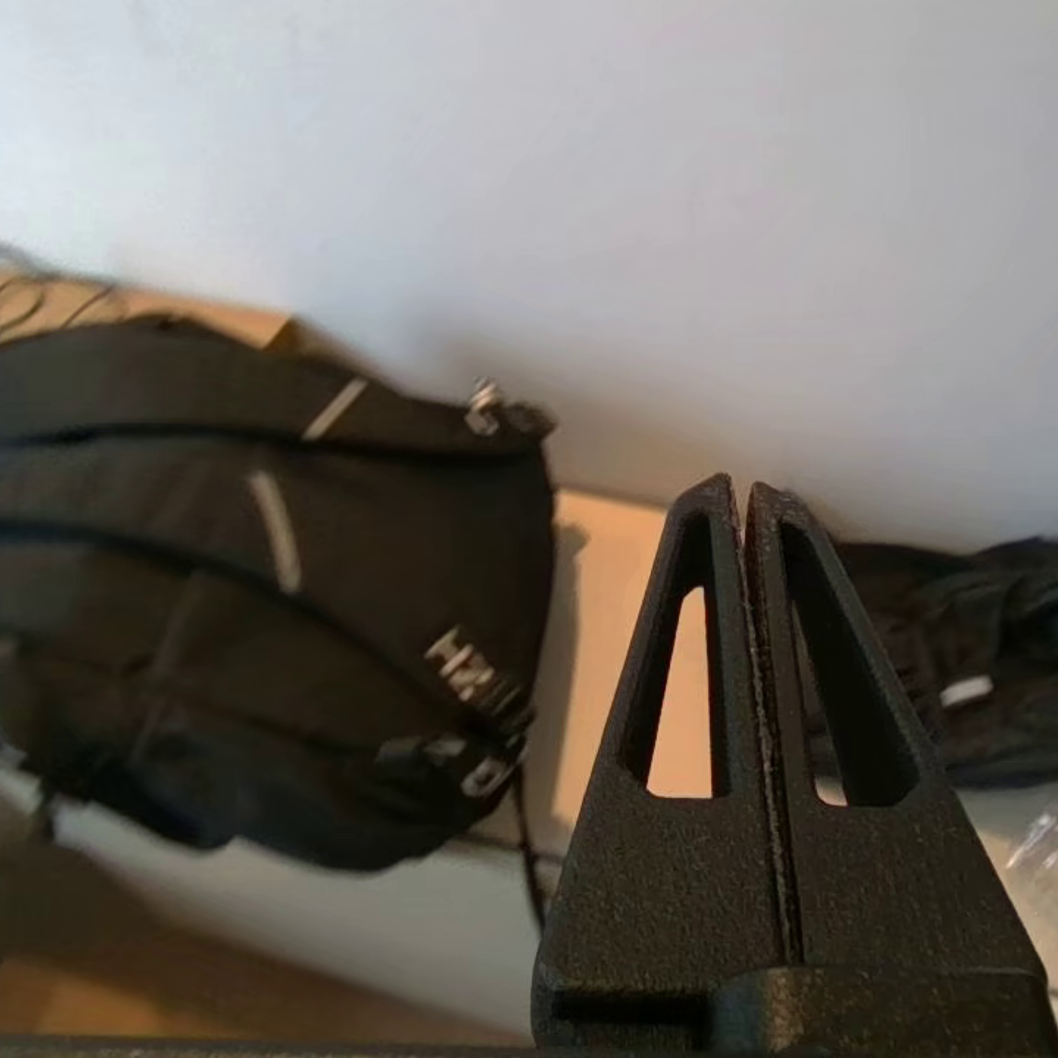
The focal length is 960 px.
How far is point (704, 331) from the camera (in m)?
0.708
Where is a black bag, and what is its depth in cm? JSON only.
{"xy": [181, 556], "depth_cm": 51.2}
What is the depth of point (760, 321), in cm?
68.8
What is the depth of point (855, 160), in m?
0.583
